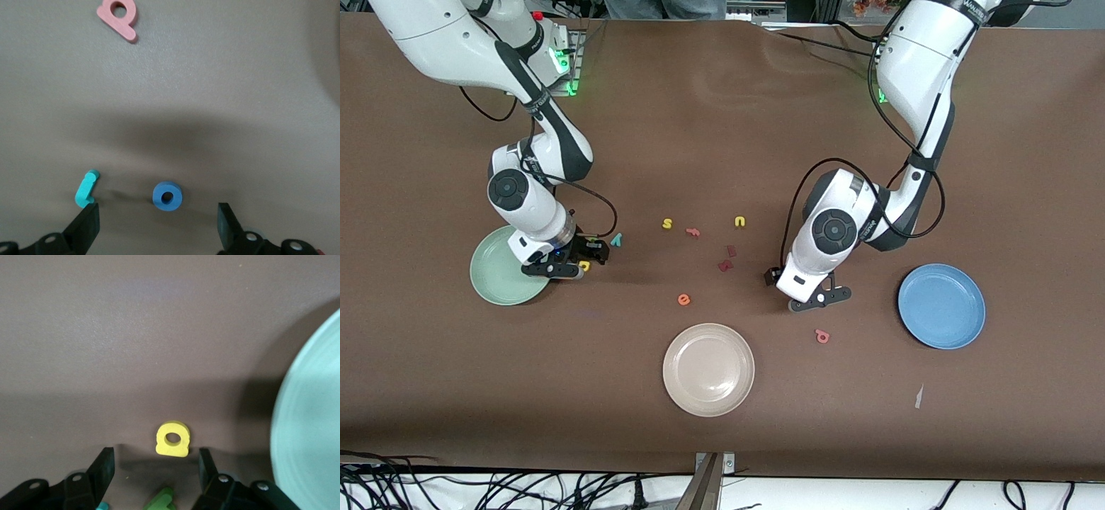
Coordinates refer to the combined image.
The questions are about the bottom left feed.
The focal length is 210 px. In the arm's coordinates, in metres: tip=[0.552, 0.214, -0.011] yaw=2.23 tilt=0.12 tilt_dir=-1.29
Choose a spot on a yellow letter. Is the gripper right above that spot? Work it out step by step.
Yellow letter: at (172, 440)
Spot straight below the gripper: (157, 458)
Offset right in the picture ≈ 0.013 m
Offset up in the picture ≈ 0.017 m
Picture right, in the arm's axes = (cos(yaw), sin(yaw)) = (cos(2.23), sin(2.23)) = (-0.612, 0.790)
Picture up, in the arm's axes = (-sin(yaw), cos(yaw)) = (-0.790, -0.612)
Move = offset right * picture right + offset up * picture up = 0.013 * (-0.612, 0.790) + 0.017 * (-0.790, -0.612) = (-0.021, 0.000) m
Target = tip + move = (0.552, 0.214) + (-0.021, 0.000) = (0.531, 0.214) m
Length of the move = sqrt((-0.021)^2 + 0.000^2) = 0.021 m
Lined up (within 0.02 m)? 0.021 >= 0.02, so no
